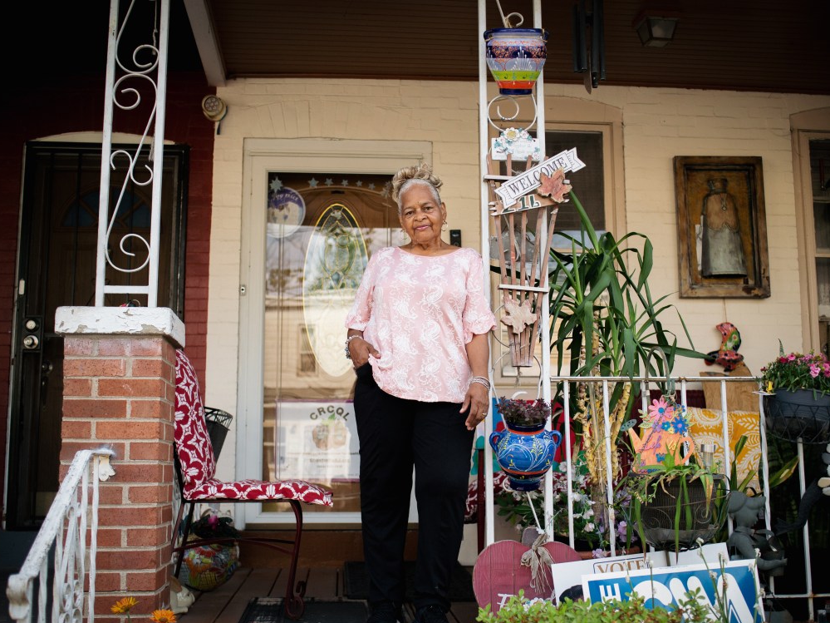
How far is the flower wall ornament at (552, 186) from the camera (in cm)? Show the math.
Opposite edges: (537, 188), (571, 188)
True size ≈ 13.1 cm
Size in the image = 571 - 537 = 34 px
Focal length ≈ 840 px
Depth = focal length × true size / size in the image = 840 × 13.1 / 34 = 323.6 cm
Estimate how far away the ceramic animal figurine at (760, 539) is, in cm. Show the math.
Opposite edges: (736, 490), (765, 573)
True size ≈ 33.5 cm
Size in the image = √((765 - 736)² + (573 - 490)²) = 88 px
Depth = focal length × true size / size in the image = 840 × 33.5 / 88 = 319.8 cm
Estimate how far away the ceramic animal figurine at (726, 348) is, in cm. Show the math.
Opposite edges: (725, 321), (725, 372)
True size ≈ 29.9 cm
Size in the image = 372 - 321 = 51 px
Depth = focal length × true size / size in the image = 840 × 29.9 / 51 = 492.5 cm
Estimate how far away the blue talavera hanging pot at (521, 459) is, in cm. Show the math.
Opposite edges: (490, 441), (560, 441)
True size ≈ 25.3 cm
Size in the image = 560 - 490 = 70 px
Depth = focal length × true size / size in the image = 840 × 25.3 / 70 = 303.6 cm
